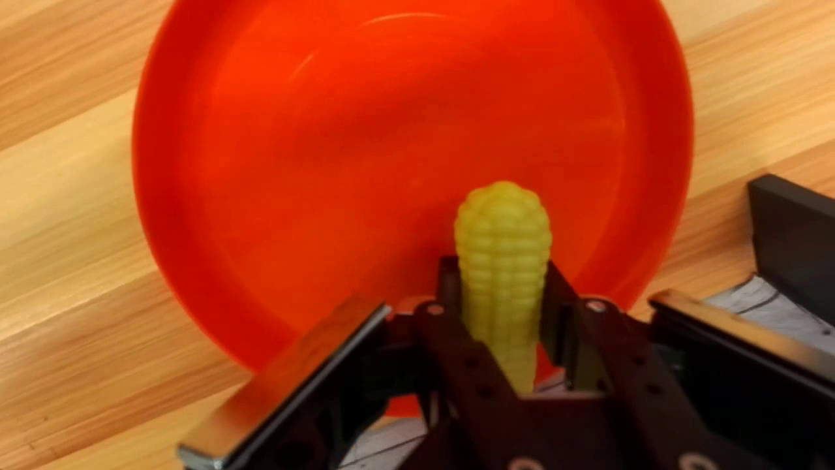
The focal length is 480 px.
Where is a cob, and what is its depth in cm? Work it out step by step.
Pixel: (503, 232)
Edge pixels: (462, 287), (543, 287)
Size in pixels = 543 - 462 = 81 px
Physical size ≈ 2.4 cm
Distance from the camera = focal length · physical size / size in pixels = 480 · 2.4 / 81 = 14.2 cm
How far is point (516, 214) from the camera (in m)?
0.141
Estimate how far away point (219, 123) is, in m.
0.170
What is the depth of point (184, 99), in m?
0.163
